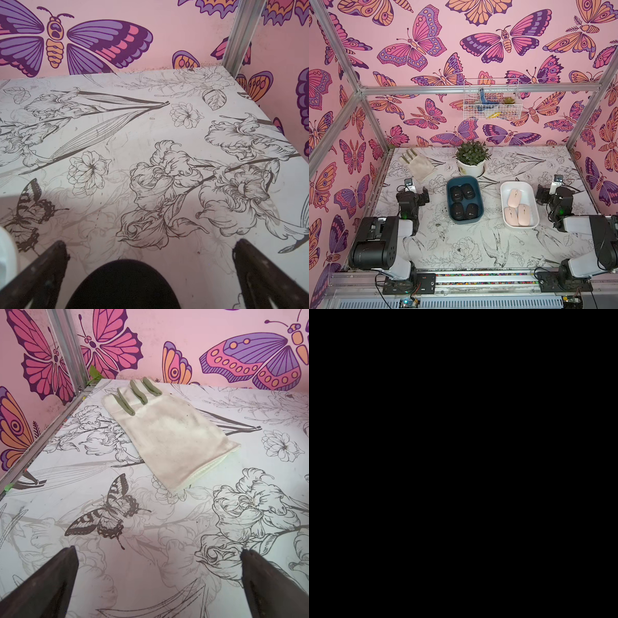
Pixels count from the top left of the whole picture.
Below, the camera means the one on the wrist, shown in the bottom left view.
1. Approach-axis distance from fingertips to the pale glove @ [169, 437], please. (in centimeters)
19.6 cm
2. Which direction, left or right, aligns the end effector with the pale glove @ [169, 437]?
Right
